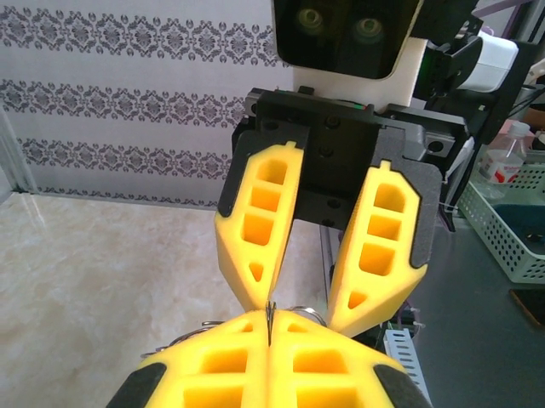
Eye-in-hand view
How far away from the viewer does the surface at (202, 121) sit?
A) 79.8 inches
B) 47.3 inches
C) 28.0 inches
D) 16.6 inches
C)
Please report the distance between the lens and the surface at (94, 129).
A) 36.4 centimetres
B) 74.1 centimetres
B)
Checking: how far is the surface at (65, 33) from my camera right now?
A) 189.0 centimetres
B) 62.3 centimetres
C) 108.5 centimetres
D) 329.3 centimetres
B)
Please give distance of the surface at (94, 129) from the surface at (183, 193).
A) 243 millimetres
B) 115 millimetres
A)
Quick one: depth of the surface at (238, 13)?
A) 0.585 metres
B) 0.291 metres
A)
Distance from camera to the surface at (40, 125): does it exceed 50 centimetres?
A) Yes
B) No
A)
